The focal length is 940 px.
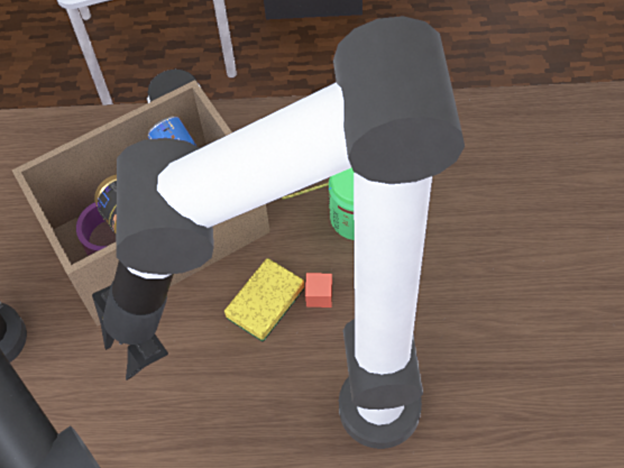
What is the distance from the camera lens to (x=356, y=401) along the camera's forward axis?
1.155 m

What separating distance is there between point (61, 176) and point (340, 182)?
0.419 metres

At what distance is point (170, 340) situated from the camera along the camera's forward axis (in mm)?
1400

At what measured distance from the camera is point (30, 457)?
0.790 meters

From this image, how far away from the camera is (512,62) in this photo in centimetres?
281.6

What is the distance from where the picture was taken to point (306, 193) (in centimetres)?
151.6

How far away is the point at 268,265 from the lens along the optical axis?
4.674 ft

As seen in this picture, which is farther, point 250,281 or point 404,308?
point 250,281

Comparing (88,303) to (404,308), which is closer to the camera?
(404,308)

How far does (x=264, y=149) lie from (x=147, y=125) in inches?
28.07

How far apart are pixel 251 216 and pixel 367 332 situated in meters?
0.429

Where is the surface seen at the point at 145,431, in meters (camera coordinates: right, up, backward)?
(-0.234, -0.278, -1.333)

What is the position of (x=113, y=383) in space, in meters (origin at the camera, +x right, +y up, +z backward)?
(-0.287, -0.216, -1.370)

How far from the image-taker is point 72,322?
1.421 m

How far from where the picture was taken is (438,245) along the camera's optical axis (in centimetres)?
146.0

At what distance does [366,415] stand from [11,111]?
2.704 ft
